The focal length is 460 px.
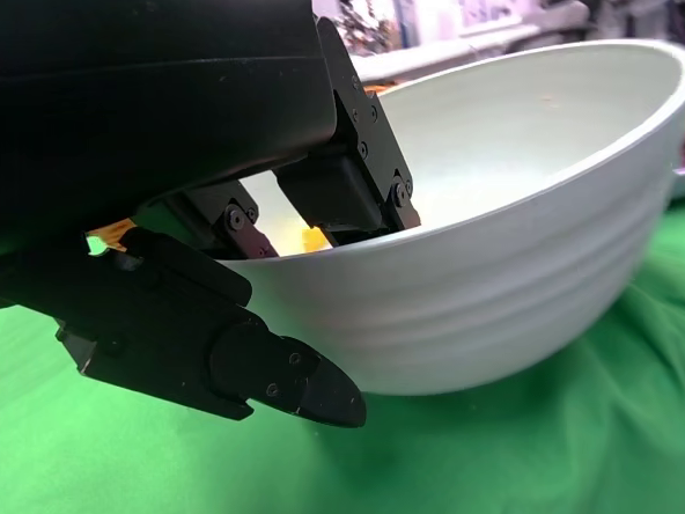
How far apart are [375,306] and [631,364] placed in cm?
12.1

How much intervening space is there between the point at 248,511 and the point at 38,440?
0.446 ft

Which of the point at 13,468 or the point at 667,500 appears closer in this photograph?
the point at 667,500

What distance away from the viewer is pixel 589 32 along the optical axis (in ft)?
5.33

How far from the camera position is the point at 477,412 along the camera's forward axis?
176mm

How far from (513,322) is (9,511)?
0.22 metres

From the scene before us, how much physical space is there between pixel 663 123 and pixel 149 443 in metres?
0.23

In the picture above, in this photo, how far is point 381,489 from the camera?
159 mm

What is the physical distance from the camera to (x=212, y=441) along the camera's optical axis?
195 millimetres

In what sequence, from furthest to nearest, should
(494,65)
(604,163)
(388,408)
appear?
(494,65)
(388,408)
(604,163)

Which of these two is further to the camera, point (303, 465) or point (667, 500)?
point (303, 465)

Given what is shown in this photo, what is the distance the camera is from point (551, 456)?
154 millimetres

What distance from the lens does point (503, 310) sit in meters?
0.12

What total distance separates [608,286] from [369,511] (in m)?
0.11

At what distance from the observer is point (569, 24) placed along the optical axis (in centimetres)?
160.3

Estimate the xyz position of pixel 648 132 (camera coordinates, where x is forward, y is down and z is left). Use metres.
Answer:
(0.111, -0.031, -0.076)

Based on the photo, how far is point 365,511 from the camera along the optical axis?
0.15 m

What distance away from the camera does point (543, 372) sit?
184 mm

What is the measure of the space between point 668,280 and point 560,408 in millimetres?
93

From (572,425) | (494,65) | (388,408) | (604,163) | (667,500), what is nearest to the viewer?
(604,163)

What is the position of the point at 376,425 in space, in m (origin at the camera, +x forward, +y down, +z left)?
(0.184, 0.069, -0.014)

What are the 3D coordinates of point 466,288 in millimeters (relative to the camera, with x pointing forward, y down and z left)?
(119, 8, -33)

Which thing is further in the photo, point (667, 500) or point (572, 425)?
point (572, 425)
